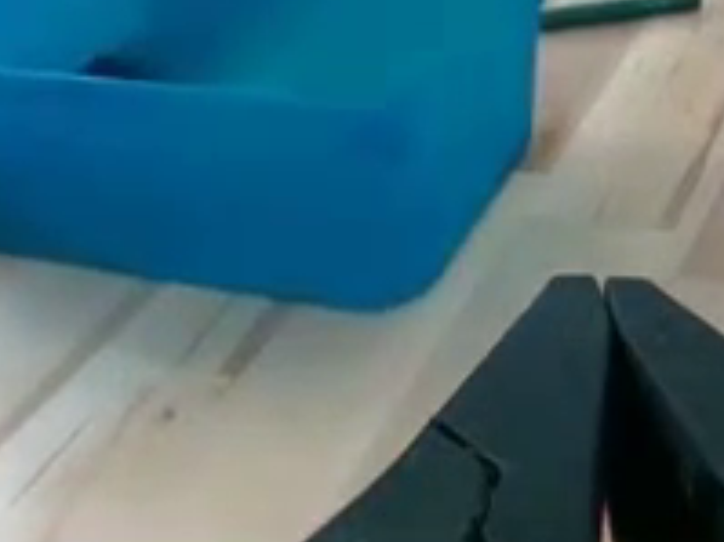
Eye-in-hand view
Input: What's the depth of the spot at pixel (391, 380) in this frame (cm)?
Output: Approx. 29.9 centimetres.
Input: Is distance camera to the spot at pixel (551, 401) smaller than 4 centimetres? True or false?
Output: False.
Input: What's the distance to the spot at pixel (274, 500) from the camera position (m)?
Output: Approx. 0.272 metres.
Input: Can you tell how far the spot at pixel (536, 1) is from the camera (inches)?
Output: Approx. 14.3 inches.
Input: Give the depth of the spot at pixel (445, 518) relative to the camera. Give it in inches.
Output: Approx. 2.5 inches.
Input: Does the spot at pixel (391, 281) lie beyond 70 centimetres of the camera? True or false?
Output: False.
